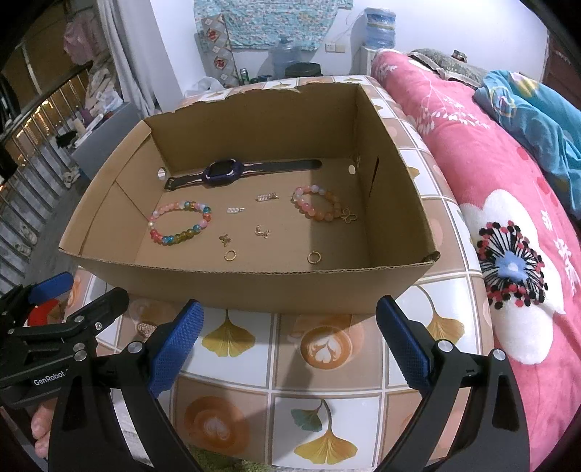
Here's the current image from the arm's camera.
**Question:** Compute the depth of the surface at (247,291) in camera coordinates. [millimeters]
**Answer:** Estimated at 131 millimeters.

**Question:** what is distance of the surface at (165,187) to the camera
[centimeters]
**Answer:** Roughly 29.9 centimeters.

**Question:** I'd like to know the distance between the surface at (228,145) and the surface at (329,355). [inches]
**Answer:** Around 10.9 inches.

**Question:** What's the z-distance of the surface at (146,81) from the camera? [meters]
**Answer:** That's 1.137 meters.

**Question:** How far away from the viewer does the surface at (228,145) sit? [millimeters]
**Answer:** 279 millimeters.

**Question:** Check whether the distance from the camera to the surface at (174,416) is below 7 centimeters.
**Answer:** No.

